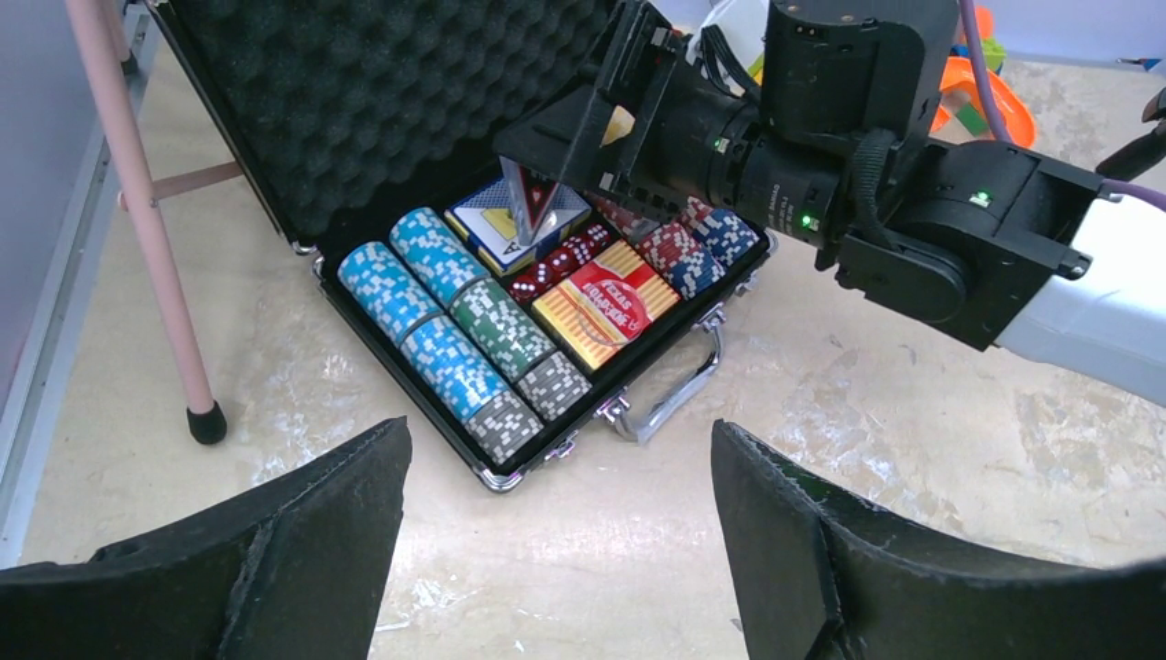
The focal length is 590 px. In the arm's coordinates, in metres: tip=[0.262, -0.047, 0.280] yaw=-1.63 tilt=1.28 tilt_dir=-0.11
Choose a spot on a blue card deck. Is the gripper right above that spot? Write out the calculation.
Blue card deck: pixel (484, 220)
Going straight down, the gripper lands at: (512, 541)
Error right in the picture ≈ -0.034 m
Error up in the picture ≈ 0.221 m
Picture right, in the arm's axes = (cos(yaw), sin(yaw)) = (cos(-1.63), sin(-1.63)) = (-0.059, -0.998)
Picture up, in the arm's axes = (-sin(yaw), cos(yaw)) = (0.998, -0.059)
Move = error right × picture right + error up × picture up = -0.034 × (-0.059, -0.998) + 0.221 × (0.998, -0.059) = (0.223, 0.021) m
New position = tip + move = (0.262, -0.047) + (0.223, 0.021) = (0.485, -0.026) m
Distance to move = √(0.223² + 0.021²) = 0.224 m
Lined up (within 0.02 m)? 0.224 ≥ 0.02, so no
